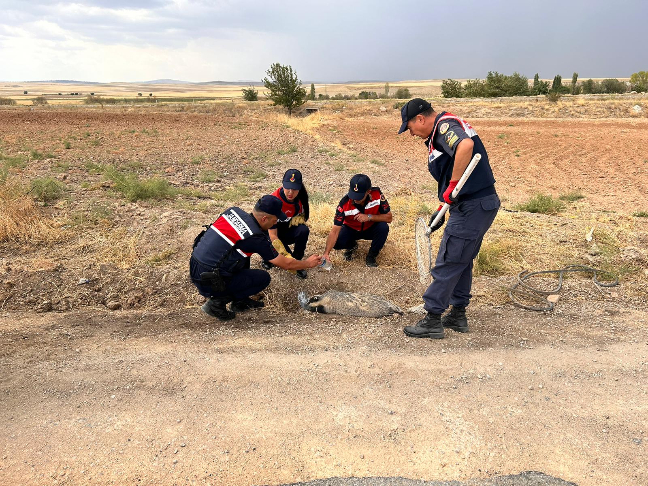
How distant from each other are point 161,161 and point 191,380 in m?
9.65

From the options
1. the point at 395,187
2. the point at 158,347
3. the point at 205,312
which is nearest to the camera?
the point at 158,347

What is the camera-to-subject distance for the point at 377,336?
137 inches

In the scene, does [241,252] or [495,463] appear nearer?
[495,463]

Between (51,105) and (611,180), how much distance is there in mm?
41704

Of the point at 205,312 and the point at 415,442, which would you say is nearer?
the point at 415,442

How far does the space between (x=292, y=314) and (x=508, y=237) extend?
11.4ft

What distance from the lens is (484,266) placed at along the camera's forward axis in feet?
16.0

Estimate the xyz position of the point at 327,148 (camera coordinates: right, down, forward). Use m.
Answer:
(0.13, -3.62, 14.70)

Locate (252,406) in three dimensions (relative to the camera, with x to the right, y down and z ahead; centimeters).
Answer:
(-49, 111, 260)

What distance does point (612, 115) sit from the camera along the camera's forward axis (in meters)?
22.8

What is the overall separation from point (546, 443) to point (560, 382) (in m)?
0.66

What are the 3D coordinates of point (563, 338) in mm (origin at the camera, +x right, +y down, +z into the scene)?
(2106, 842, 3363)

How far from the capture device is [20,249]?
507cm

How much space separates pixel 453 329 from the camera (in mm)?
3547

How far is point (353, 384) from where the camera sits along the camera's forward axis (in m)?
2.79

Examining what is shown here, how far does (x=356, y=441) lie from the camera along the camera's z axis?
7.59ft

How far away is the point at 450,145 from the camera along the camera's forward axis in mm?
2943

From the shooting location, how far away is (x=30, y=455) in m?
2.23

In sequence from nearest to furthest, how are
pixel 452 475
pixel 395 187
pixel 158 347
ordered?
pixel 452 475, pixel 158 347, pixel 395 187

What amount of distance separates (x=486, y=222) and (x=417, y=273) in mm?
1787

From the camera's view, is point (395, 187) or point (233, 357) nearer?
point (233, 357)

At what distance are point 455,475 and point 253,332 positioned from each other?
213 cm
